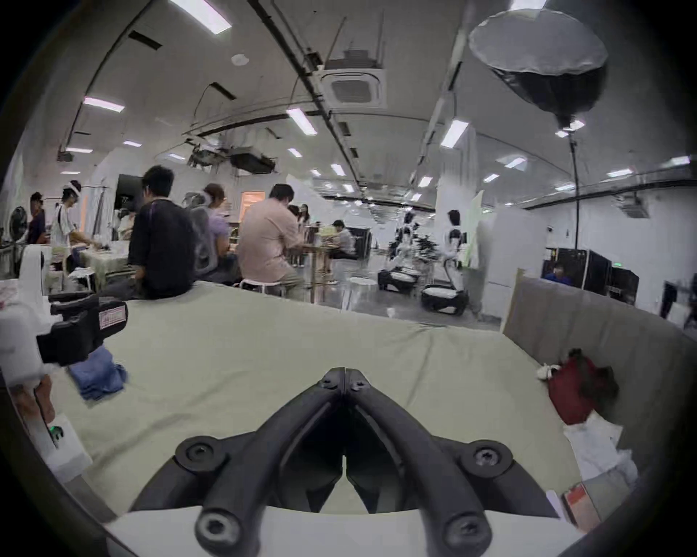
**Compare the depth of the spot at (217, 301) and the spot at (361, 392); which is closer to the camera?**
spot at (361, 392)

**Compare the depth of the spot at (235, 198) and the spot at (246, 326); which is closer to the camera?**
spot at (246, 326)

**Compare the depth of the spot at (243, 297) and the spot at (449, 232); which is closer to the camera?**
spot at (243, 297)

